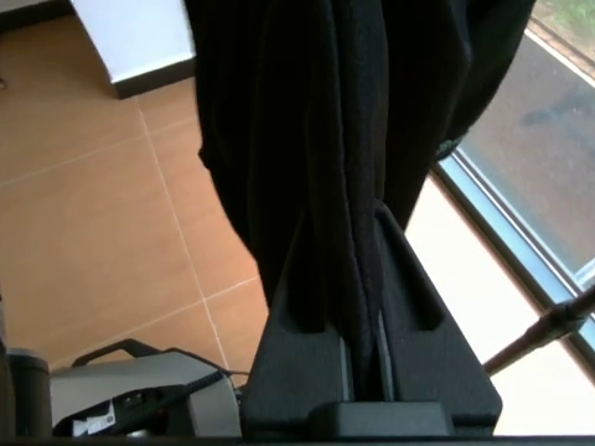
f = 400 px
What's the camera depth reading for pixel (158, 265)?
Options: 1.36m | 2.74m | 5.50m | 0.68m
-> 1.36m
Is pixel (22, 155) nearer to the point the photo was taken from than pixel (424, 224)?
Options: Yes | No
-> No
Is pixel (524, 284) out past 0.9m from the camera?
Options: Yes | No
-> Yes
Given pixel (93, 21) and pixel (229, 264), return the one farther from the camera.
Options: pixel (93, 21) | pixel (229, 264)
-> pixel (93, 21)
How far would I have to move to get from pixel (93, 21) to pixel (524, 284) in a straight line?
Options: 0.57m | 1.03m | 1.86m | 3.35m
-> 1.86m
